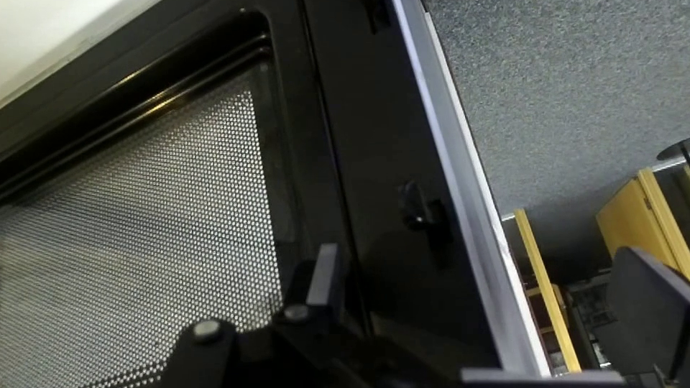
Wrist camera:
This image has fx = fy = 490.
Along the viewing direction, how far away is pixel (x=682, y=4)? Estimated at 1.85m.
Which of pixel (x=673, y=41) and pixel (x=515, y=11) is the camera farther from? My answer is pixel (x=673, y=41).
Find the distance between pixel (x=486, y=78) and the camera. Roughly 2.08m from the viewpoint.
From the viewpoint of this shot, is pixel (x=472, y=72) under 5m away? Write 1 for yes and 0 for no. 1
